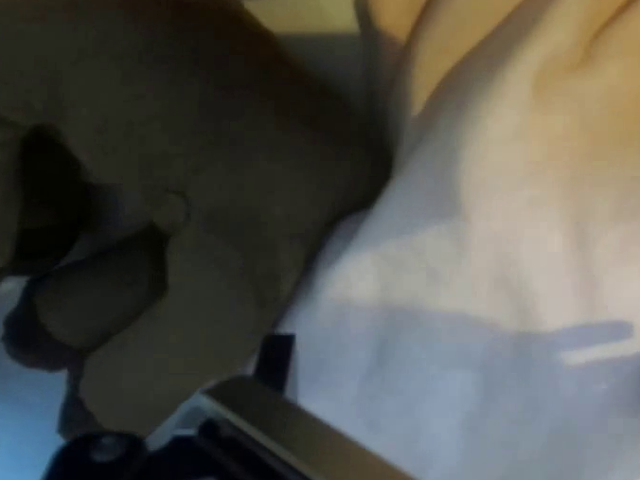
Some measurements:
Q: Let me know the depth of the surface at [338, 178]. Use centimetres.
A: Looks like 15.9 centimetres.
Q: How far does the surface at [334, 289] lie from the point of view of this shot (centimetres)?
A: Somewhere near 16.4 centimetres.
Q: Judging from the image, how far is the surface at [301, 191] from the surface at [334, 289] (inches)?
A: Looks like 1.0 inches.
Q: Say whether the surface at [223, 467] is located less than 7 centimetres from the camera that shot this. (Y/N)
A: N.
